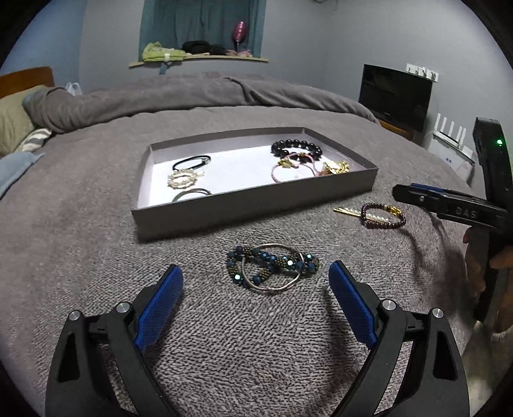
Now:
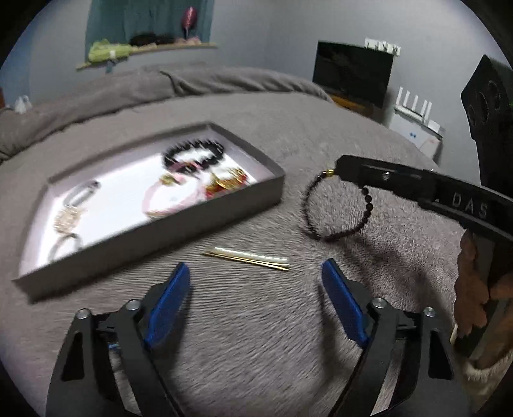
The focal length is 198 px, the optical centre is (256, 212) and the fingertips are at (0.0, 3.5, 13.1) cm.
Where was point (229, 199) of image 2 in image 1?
[342, 178]
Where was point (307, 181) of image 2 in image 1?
[385, 181]
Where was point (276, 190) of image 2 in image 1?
[373, 179]
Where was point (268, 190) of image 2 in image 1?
[369, 177]
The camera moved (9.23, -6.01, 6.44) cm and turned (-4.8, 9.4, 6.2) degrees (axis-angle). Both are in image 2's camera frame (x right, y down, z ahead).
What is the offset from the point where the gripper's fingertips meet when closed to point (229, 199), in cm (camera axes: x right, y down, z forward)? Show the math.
Match in image 1: (342, 178)
Lens distortion: too large to triangulate
Estimated depth ≈ 15.6 cm
Right of the camera = (x - centre x) · depth / focal length = (229 - 256) · 15.6 / 198 = -2.1 cm
Down from the camera = (y - centre y) · depth / focal length = (199 - 212) · 15.6 / 198 = -1.0 cm
From the fingertips = (right, down, depth) - fingertips = (-2.1, -1.0, 15.6) - (0.0, 3.5, 13.1) = (-2.1, -4.5, 2.5) cm
If I closed now, would that point be between the fingertips? no
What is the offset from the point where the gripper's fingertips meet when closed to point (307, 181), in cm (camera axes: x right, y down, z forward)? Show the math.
Match in image 1: (385, 181)
Lens distortion: too large to triangulate
Estimated depth ≈ 23.3 cm
Right of the camera ≈ 6.2 cm
Down from the camera ≈ -3.7 cm
From the fingertips = (right, down, depth) - fingertips = (6.2, -3.7, 23.3) - (0.0, 3.5, 13.1) = (6.2, -7.2, 10.2) cm
If I closed now, would that point be between the fingertips? no
